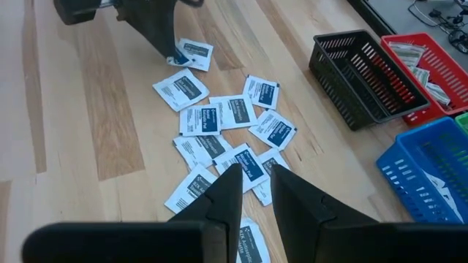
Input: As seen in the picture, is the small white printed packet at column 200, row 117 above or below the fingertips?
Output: above
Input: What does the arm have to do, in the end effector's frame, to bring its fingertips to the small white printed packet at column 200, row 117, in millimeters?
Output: left 53 mm, then down 32 mm, then forward 190 mm
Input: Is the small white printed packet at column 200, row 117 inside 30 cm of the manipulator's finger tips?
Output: yes
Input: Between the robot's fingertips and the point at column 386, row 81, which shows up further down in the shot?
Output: the robot's fingertips
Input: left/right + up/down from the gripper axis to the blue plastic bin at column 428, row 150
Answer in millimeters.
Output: right 271 mm, then down 90 mm
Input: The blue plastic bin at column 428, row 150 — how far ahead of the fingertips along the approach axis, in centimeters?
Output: 21.5 cm
